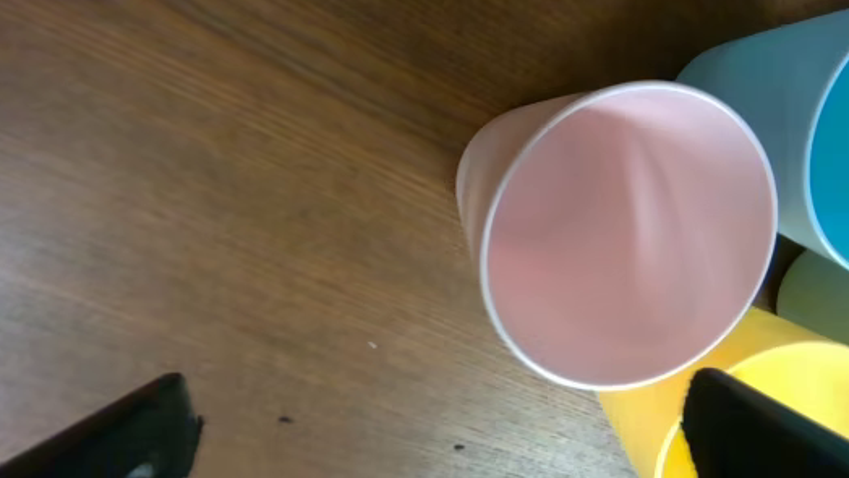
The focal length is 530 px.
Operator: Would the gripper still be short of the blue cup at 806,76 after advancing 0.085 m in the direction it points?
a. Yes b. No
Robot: b
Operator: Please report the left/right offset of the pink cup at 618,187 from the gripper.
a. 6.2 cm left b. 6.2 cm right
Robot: b
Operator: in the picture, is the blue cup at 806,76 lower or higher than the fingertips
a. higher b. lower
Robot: a
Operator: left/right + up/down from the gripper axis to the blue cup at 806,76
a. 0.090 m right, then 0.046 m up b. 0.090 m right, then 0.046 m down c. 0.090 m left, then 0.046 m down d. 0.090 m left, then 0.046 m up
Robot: a
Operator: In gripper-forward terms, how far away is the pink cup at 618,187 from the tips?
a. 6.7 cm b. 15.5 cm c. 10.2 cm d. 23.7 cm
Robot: c
